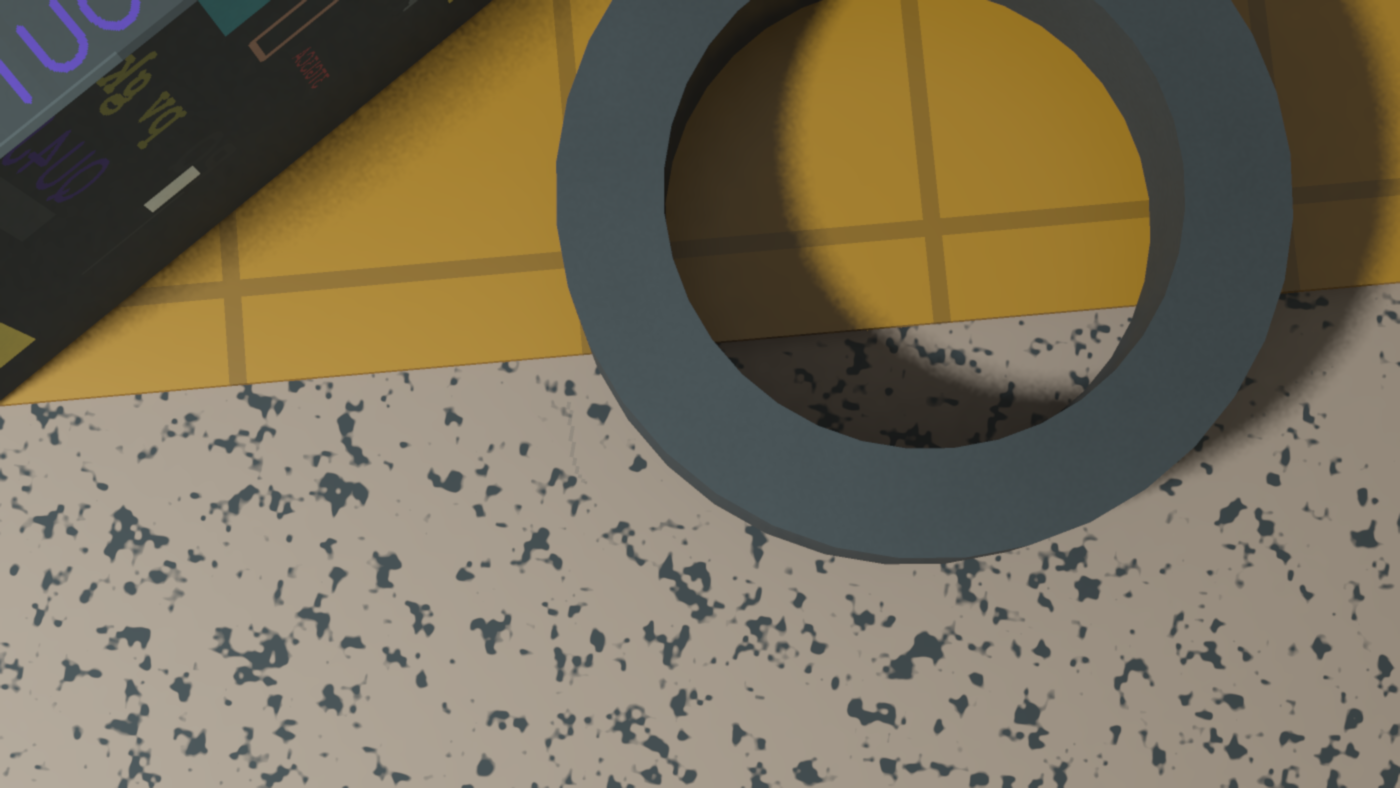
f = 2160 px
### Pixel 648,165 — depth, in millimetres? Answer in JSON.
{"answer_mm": 314}

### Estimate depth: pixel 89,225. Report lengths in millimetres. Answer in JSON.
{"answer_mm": 297}

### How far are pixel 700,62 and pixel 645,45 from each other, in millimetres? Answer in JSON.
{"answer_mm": 9}

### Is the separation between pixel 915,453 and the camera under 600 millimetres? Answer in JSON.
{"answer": true}

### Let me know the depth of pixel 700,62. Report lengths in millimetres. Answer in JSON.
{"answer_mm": 318}

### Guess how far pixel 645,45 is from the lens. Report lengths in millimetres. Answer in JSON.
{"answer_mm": 316}

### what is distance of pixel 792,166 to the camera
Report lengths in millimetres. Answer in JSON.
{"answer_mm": 339}

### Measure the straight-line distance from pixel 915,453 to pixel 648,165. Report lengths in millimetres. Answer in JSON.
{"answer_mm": 57}

